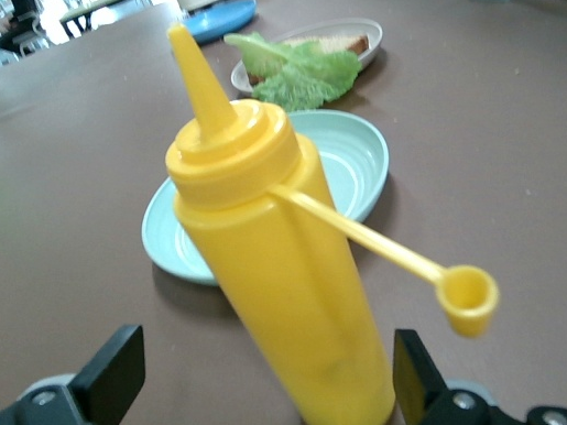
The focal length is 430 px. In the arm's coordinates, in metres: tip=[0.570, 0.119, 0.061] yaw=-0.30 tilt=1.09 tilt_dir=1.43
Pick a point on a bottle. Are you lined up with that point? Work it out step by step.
Bottle: at (276, 290)
Where the gripper would land, going straight down: (272, 337)
Error right in the image ≈ 0.017 m
Error up in the image ≈ -0.016 m (as if seen from straight overhead; perspective puts the point's pixel above the landing spot)
Image right, in the arm's axes = (cos(yaw), sin(yaw)) = (cos(-0.30), sin(-0.30)) = (0.955, -0.296)
Image up, in the arm's axes = (-sin(yaw), cos(yaw)) = (0.296, 0.955)
Move = error right × image right + error up × image up = 0.017 × (0.955, -0.296) + (-0.016) × (0.296, 0.955) = (0.011, -0.020) m
Goal = tip + move = (0.570, 0.119) + (0.011, -0.020) = (0.581, 0.099) m
Distance to move = √(0.011² + (-0.020)²) = 0.023 m
Lined up (within 0.02 m)? 0.023 ≥ 0.02, so no
